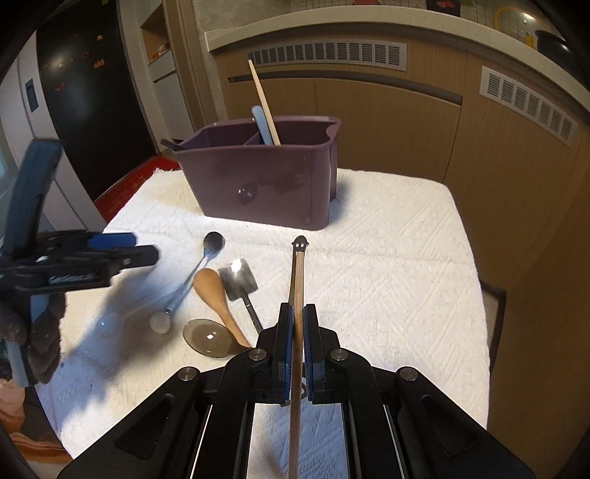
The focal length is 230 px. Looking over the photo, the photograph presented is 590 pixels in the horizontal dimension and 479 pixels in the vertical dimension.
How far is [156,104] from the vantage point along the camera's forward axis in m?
1.546

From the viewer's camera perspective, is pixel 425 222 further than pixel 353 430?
Yes

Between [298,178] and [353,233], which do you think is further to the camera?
[353,233]

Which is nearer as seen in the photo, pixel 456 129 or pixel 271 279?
pixel 271 279

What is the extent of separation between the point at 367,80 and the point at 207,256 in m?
0.609

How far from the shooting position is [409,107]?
1.510 feet

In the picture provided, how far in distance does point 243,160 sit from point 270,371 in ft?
0.648

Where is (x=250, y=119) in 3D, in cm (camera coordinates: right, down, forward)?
(-6.0, -17.1, 26.0)

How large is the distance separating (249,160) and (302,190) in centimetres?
6.1

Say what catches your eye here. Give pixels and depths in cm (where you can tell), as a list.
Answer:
- purple bin (258, 184): 23.2 cm
- chopstick (296, 354)

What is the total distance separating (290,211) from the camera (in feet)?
0.817

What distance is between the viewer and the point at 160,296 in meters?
0.223

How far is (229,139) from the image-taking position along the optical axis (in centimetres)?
27.5

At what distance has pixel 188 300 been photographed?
21.6 centimetres

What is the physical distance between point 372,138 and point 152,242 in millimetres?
641

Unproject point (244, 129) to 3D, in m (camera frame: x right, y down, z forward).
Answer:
(-0.067, -0.157, 0.261)

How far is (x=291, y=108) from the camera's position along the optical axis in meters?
0.708

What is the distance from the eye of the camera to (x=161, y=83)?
1281 mm
